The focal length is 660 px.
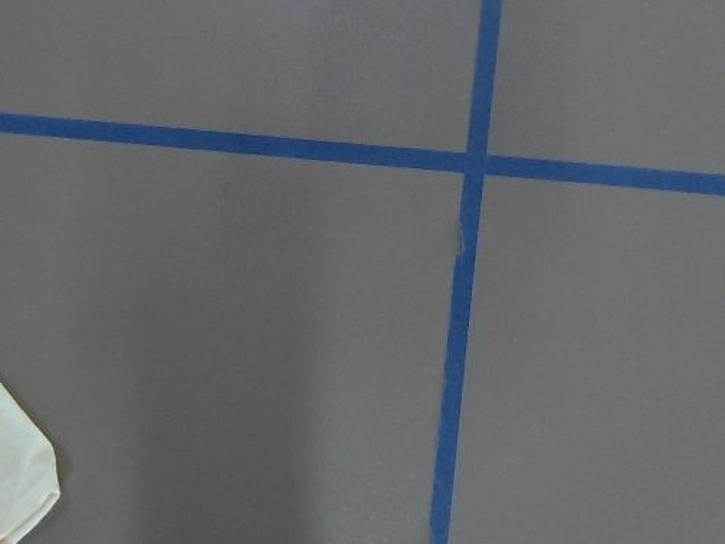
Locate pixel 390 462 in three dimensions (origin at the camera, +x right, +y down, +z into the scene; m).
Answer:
(0.014, 0.095, 0.333)

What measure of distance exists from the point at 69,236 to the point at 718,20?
33.8cm

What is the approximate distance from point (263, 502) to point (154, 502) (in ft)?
0.18

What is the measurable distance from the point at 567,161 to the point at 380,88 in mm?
99

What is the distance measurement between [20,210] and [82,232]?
0.03 metres

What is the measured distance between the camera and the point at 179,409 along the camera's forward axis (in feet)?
1.09

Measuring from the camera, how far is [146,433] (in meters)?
0.33

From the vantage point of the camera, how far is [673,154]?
332 mm

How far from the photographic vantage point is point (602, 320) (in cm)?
33.3

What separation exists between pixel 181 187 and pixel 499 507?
22.5 centimetres

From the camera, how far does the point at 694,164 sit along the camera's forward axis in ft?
1.09

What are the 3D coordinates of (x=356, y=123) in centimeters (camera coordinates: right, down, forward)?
(-0.3, -7.4, 33.1)

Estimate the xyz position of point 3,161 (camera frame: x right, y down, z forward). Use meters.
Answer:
(-0.184, -0.056, 0.331)

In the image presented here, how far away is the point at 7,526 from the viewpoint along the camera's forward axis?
328mm

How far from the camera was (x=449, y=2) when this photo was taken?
0.33m

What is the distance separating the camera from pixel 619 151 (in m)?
0.33

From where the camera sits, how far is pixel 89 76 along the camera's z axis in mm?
331

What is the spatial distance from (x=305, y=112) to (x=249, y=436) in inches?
6.50
